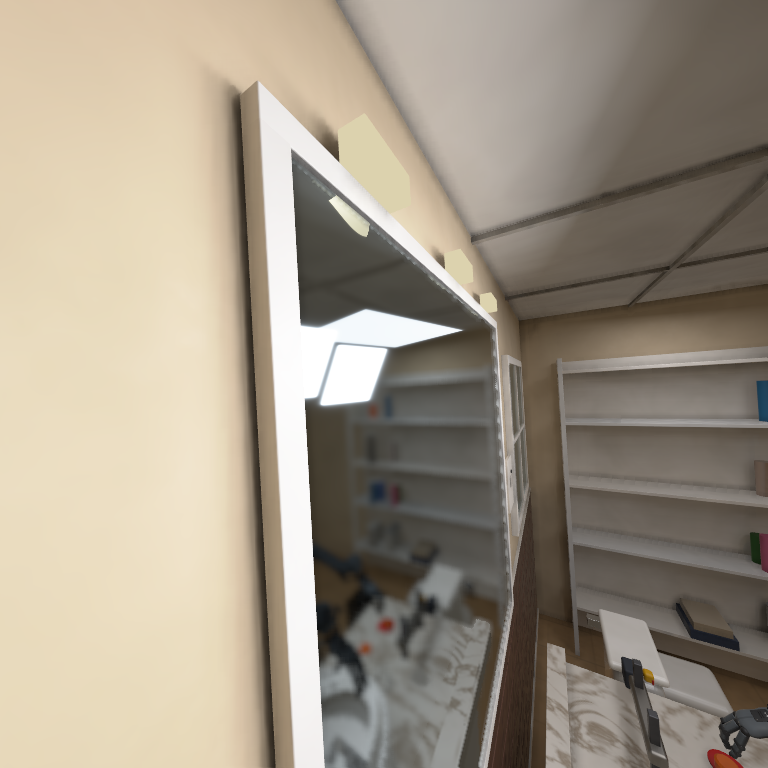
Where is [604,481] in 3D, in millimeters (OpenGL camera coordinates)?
(1719, -760, -2258)

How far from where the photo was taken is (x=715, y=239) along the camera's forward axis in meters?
1.224

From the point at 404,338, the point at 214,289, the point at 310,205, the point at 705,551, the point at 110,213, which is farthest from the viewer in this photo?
the point at 705,551

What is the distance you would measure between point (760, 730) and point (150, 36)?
184.2 cm

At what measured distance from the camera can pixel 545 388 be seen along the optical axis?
2.594 metres

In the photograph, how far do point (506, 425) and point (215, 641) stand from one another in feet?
5.193

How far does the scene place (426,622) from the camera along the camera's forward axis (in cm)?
49.8

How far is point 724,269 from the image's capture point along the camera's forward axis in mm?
1606

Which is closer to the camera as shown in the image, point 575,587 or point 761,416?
point 761,416

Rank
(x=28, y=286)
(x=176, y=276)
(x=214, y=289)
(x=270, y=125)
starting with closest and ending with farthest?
(x=28, y=286) → (x=176, y=276) → (x=214, y=289) → (x=270, y=125)

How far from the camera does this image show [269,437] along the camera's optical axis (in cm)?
24.6

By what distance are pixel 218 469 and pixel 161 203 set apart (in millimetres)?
198

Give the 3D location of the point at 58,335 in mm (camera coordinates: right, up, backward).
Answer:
(-177, 26, -158)

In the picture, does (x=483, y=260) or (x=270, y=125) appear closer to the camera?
(x=270, y=125)

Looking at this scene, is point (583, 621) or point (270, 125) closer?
point (270, 125)

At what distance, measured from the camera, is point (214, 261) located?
23.4 cm

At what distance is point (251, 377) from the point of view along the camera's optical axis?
25.8 centimetres

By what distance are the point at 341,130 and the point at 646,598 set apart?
11.177 ft

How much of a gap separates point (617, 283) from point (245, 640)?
90.38 inches

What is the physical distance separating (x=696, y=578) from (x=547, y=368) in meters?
1.800

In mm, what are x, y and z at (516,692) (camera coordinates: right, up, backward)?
(622, -1449, -1360)

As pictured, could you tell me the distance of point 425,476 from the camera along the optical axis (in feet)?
1.734

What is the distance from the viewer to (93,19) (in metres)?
0.177
